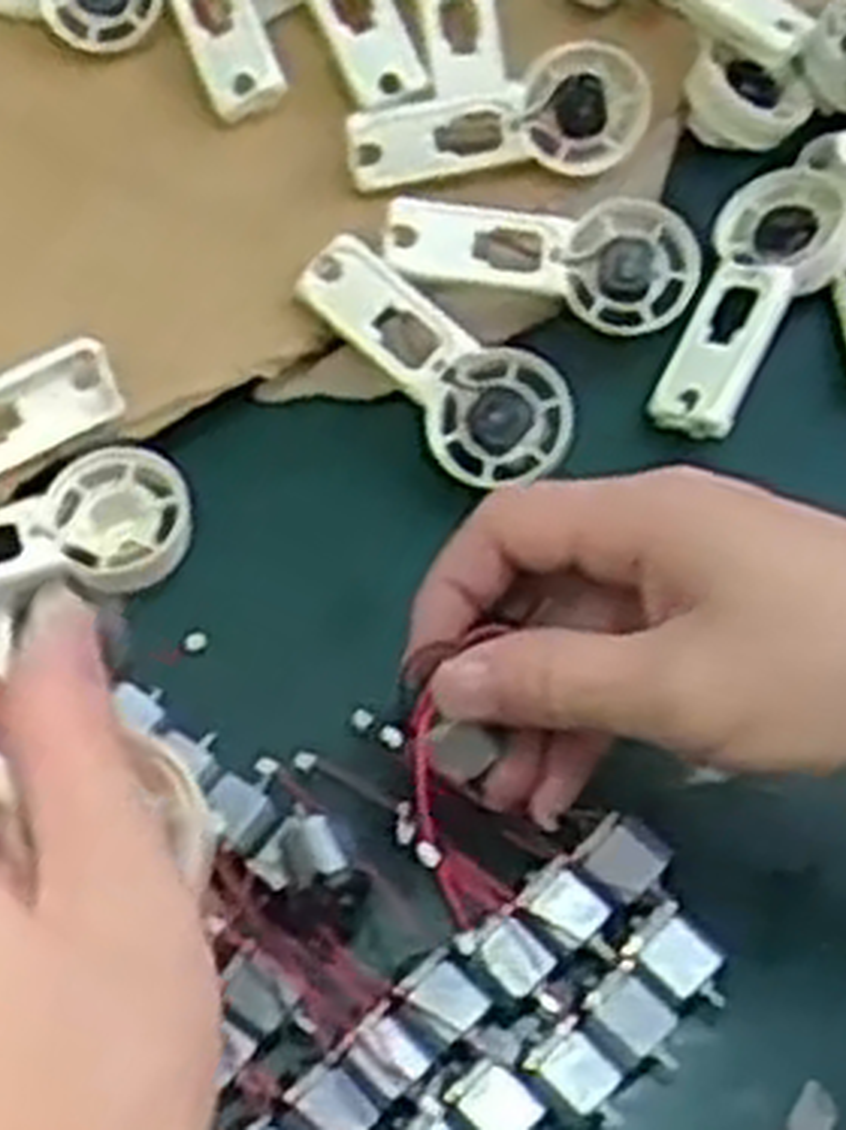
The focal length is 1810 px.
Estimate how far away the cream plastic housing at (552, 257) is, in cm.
54.6
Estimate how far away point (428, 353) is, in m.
0.513
